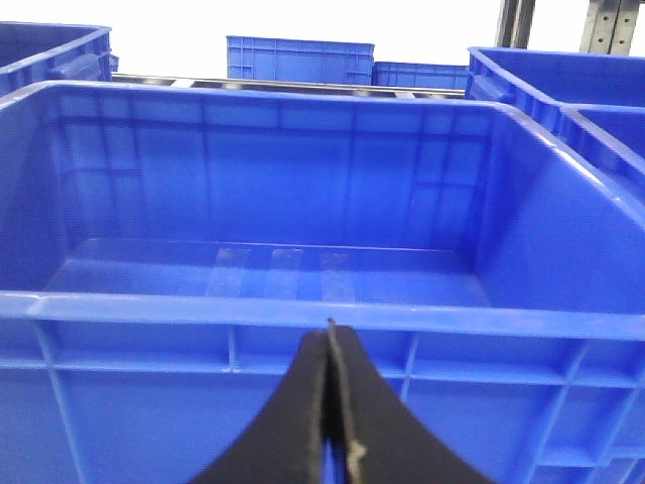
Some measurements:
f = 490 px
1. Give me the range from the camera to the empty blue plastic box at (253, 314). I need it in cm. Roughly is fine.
17cm
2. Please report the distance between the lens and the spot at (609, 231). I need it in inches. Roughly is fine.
10in
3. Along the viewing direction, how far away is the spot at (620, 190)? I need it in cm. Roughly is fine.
27cm
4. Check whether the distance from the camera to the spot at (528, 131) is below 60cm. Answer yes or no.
yes
